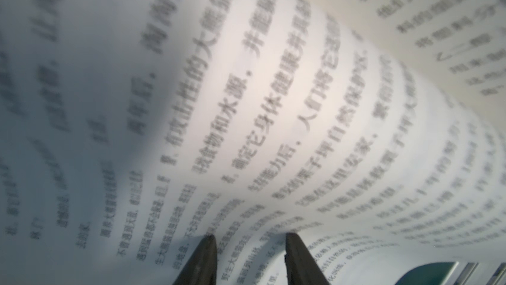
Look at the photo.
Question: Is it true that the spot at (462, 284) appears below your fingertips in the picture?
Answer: Yes.

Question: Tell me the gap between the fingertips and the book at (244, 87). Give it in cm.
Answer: ~7.1 centimeters.

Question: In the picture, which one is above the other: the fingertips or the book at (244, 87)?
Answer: The book at (244, 87).

